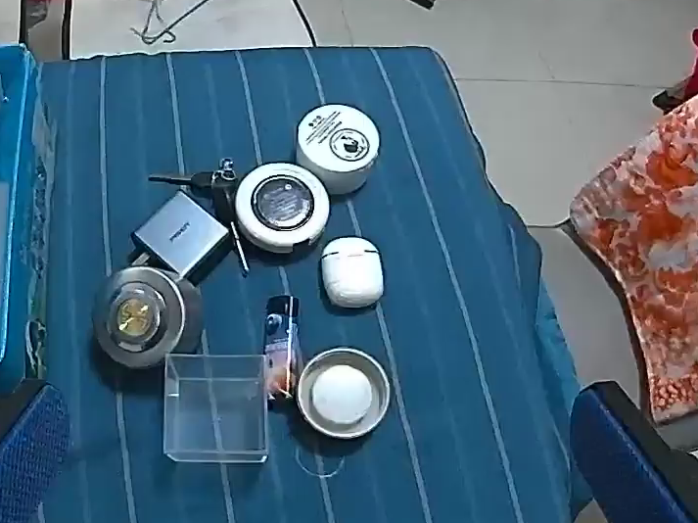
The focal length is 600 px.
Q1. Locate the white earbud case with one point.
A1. (x=351, y=272)

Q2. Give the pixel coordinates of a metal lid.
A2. (x=345, y=392)

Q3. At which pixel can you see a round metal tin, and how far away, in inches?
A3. (x=146, y=316), 14.8 inches

